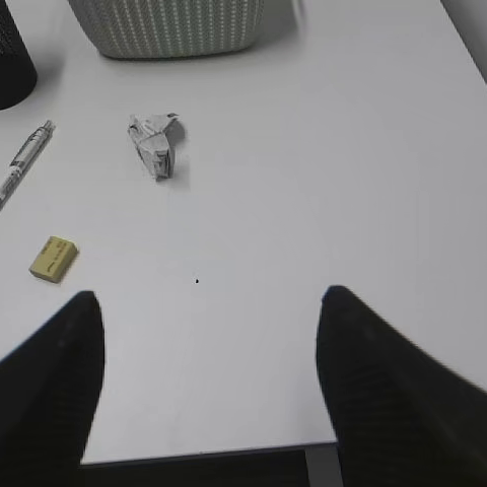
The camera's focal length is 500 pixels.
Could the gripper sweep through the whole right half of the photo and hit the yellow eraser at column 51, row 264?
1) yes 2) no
2) no
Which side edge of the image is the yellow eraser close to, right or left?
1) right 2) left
2) left
